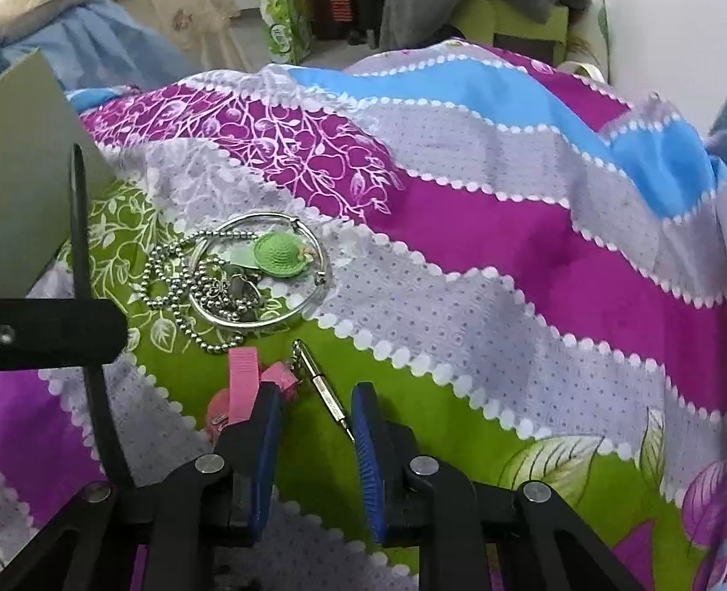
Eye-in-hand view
camera depth of the surface at (x=237, y=374) (millimetres): 125
the surface at (x=593, y=360) camera depth (millimetres): 138
depth of the surface at (x=562, y=450) (millimetres): 119
lens-to-surface at (x=65, y=315) distance (millimetres): 72
the surface at (x=192, y=30) depth from viewpoint (millimetres): 588
